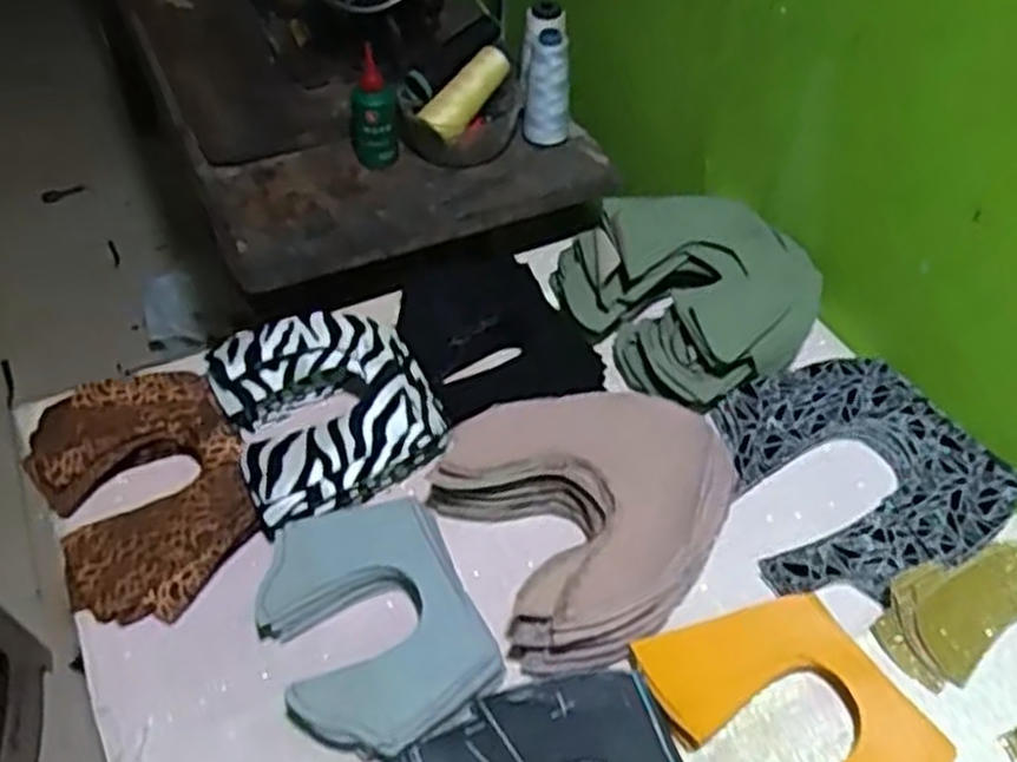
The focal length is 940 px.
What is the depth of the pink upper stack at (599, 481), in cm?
62.2
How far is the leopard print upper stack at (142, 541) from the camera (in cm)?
64.7
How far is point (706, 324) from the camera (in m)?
0.708
